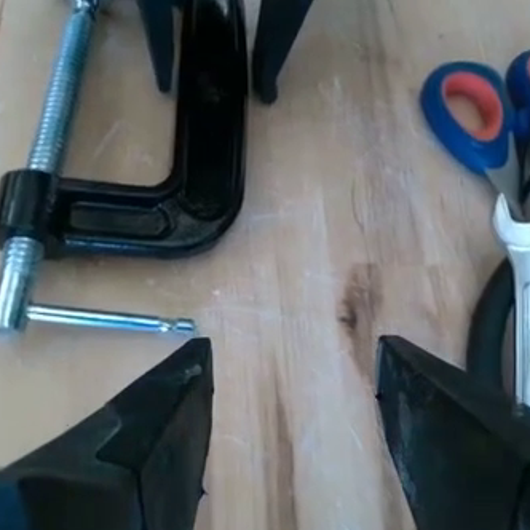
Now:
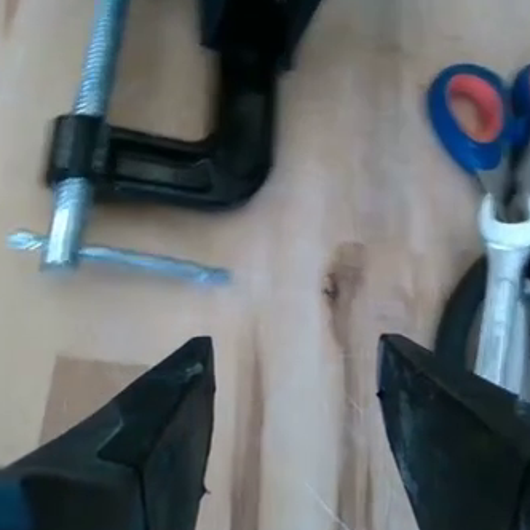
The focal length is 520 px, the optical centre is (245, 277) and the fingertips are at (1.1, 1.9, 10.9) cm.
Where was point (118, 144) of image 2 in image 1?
[70, 197]
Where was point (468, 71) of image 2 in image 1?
[460, 68]
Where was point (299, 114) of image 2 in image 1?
[288, 135]
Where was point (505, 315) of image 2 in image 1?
out of view
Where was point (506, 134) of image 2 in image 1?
[509, 128]
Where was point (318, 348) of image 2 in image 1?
[342, 381]
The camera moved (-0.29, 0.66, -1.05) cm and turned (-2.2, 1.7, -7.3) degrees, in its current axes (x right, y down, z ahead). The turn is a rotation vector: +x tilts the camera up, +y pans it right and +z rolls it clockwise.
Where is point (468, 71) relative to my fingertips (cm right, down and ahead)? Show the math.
Same point in image 1: (460, 68)
Lens distortion: small
Corrected for the turn = (460, 68) rotated by (2.2, -1.7, 7.3) degrees = (471, 76)
Parallax in y = 76 - 71 = 5 px, too small to triangulate
Estimated depth ≈ 23.8 cm
Right of the camera = (x - centre x) * depth / focal length = (468 - 245) * 23.8 / 520 = 10.2 cm
Down from the camera = (y - centre y) * depth / focal length = (71 - 277) * 23.8 / 520 = -9.4 cm
From the fingertips = (right, down, depth) - fingertips = (10.2, -9.4, 23.8) - (1.1, 1.9, 10.9) = (9.1, -11.3, 12.9) cm
Between the fingers? no
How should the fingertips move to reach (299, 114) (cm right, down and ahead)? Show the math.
Same point in image 1: (288, 135)
Lens distortion: small
Corrected for the turn = (288, 135) rotated by (2.2, -1.7, 7.3) degrees = (292, 119)
Parallax in x = 292 - 299 = -7 px, too small to triangulate
Estimated depth ≈ 22.3 cm
Right of the camera = (x - centre x) * depth / focal length = (299 - 245) * 22.3 / 520 = 2.3 cm
Down from the camera = (y - centre y) * depth / focal length = (114 - 277) * 22.3 / 520 = -7.0 cm
From the fingertips = (right, down, depth) - fingertips = (2.3, -7.0, 22.3) - (1.1, 1.9, 10.9) = (1.2, -8.9, 11.4) cm
Between the fingers? no
